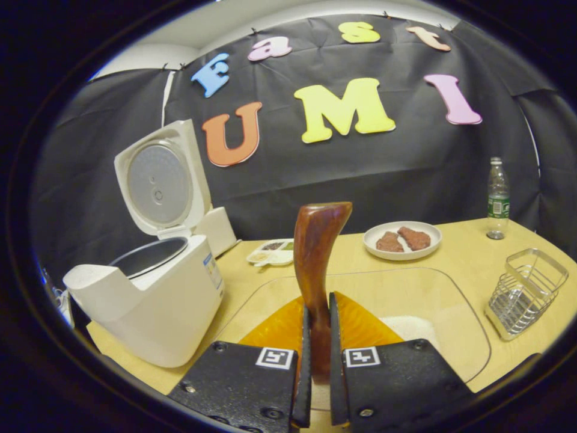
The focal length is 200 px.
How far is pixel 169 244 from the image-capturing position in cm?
31.5

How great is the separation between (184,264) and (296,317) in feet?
0.68

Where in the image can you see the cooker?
[160, 300]

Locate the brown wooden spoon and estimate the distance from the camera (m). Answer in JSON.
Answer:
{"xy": [316, 252], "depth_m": 0.092}

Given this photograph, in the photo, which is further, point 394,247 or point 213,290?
point 394,247

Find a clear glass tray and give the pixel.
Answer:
(472, 325)

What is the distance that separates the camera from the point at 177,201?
32.7cm

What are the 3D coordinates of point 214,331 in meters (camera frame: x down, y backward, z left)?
(0.218, -0.258, 0.137)

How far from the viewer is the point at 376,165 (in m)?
0.59

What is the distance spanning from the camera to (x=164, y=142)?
0.27 metres

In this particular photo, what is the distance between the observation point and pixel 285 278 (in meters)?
0.42

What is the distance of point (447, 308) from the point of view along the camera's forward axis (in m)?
0.18

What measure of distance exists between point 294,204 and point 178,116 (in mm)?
836

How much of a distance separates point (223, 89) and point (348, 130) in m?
0.65

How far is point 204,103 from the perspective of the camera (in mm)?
735

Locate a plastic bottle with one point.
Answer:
(496,198)

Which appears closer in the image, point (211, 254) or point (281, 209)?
point (211, 254)

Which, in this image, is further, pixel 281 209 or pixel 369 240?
pixel 281 209

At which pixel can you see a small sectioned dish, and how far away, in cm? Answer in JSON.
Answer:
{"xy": [272, 251], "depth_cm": 58.2}

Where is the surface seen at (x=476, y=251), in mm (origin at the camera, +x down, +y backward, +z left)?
(90, -276, -422)

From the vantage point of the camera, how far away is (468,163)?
452mm

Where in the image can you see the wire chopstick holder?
(523, 291)

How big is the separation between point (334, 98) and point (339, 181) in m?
0.37
